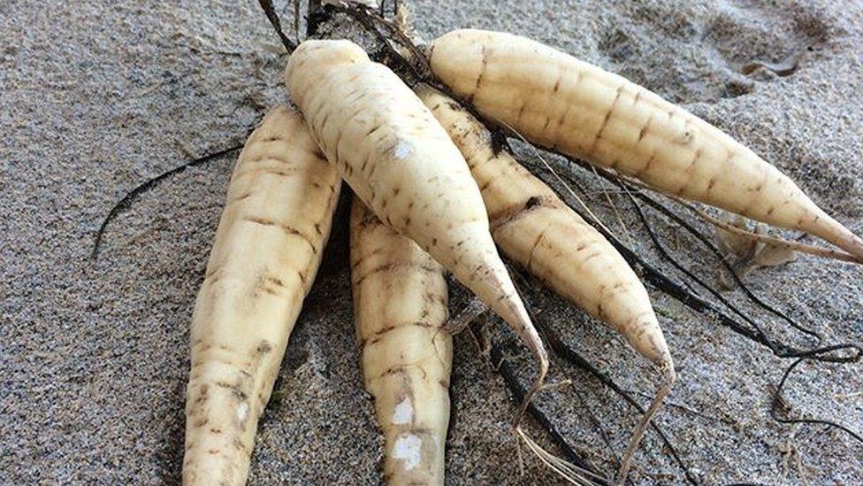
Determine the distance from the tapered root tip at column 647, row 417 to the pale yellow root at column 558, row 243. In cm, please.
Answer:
6.4
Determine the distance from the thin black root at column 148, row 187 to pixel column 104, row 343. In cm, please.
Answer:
6.7
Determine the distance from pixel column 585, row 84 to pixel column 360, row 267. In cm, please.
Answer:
8.9
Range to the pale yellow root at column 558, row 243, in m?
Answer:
0.385
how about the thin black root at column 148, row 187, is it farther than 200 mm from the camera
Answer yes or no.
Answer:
Yes.
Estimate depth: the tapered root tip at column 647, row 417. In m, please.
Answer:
0.343
